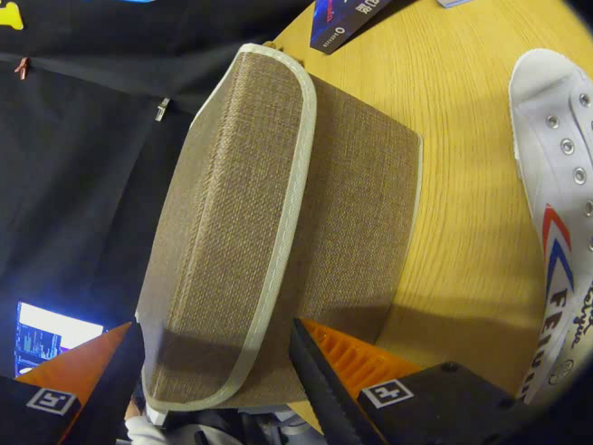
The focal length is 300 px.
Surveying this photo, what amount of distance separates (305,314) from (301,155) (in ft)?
0.38

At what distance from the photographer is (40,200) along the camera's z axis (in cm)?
75.9

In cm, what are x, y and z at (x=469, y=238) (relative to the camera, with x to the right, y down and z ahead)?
(12.9, 1.5, 19.1)

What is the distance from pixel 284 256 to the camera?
0.17 m

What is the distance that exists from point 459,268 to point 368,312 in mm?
79

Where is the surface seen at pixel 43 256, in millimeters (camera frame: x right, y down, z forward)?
(-881, 157, 766)

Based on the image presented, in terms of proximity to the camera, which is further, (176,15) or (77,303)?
(77,303)

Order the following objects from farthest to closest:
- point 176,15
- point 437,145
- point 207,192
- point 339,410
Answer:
1. point 176,15
2. point 437,145
3. point 207,192
4. point 339,410

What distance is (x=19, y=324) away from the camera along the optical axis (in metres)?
0.65

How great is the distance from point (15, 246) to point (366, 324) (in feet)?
3.75

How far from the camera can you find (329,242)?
19.2 cm

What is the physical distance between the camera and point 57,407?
0.149ft

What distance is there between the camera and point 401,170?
0.749ft

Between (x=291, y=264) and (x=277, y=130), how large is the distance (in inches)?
3.59

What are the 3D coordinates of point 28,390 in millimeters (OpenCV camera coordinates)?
(-73, 62, 47)

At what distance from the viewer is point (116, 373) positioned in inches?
3.29

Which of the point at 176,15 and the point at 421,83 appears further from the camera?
the point at 176,15

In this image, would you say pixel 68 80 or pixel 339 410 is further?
pixel 68 80

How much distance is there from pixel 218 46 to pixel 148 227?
0.78 meters

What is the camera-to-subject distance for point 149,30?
2.205 ft

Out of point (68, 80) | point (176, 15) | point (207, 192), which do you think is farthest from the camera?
point (68, 80)

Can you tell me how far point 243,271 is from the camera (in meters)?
0.16

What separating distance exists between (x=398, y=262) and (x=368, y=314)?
5.1 cm
